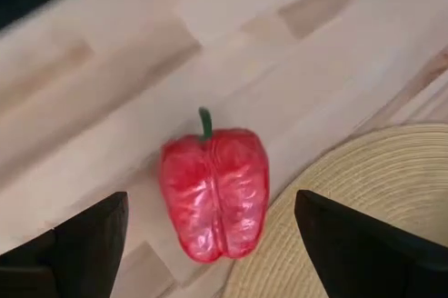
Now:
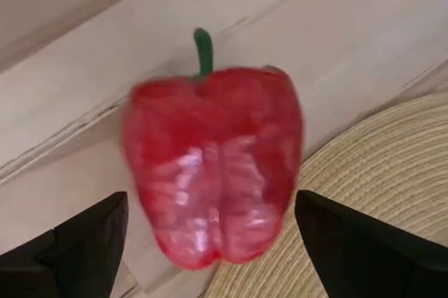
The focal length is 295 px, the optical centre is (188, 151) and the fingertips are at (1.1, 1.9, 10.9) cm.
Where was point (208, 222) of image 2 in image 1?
[213, 228]
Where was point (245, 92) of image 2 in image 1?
[230, 146]
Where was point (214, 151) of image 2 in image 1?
[213, 183]
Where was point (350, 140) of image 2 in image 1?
[320, 167]
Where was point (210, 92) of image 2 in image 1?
[209, 147]
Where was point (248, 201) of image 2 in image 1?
[238, 213]
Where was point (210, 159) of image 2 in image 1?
[211, 188]
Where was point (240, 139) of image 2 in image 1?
[229, 175]
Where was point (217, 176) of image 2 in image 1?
[216, 198]
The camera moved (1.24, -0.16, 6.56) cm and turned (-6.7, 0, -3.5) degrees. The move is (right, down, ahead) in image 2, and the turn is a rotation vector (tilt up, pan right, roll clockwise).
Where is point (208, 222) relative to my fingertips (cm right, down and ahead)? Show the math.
Match in image 1: (213, 228)
Lens distortion: small
Corrected for the turn = (213, 228) rotated by (6.7, 0, 3.5) degrees = (209, 193)
Shift in y = 193 - 222 = -29 px
Pixels from centre = 193 - 151 = 42 px
Depth = (focal length * move down - pixels from centre * move ahead) / shift = (295 * (-0.16) - 42 * 6.56) / (-29) = (-47.2 - 275.52) / (-29) = -322.72 / (-29) = 11.1 cm
Right of the camera = (x - centre x) * depth / focal length = (208 - 188) * 11.1 / 295 = 0.8 cm
Down from the camera = (y - centre y) * depth / focal length = (222 - 151) * 11.1 / 295 = 2.7 cm
Offset = (right, down, depth) - fingertips = (0.8, 2.7, 11.1) - (1.1, 1.9, 10.9) = (-0.3, 0.8, 0.2) cm
Between the fingers? yes
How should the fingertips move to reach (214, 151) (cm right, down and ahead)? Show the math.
Match in image 1: (213, 183)
Lens distortion: small
Corrected for the turn = (213, 183) rotated by (6.7, 0, 3.5) degrees = (212, 150)
Shift in x = 212 - 214 = -2 px, too small to triangulate
Depth by eye ~ 10.2 cm
Right of the camera = (x - centre x) * depth / focal length = (214 - 188) * 10.2 / 295 = 0.9 cm
Down from the camera = (y - centre y) * depth / focal length = (151 - 151) * 10.2 / 295 = 0.0 cm
Offset = (right, down, depth) - fingertips = (0.9, 0.0, 10.2) - (1.1, 1.9, 10.9) = (-0.2, -1.9, -0.7) cm
Between the fingers? no
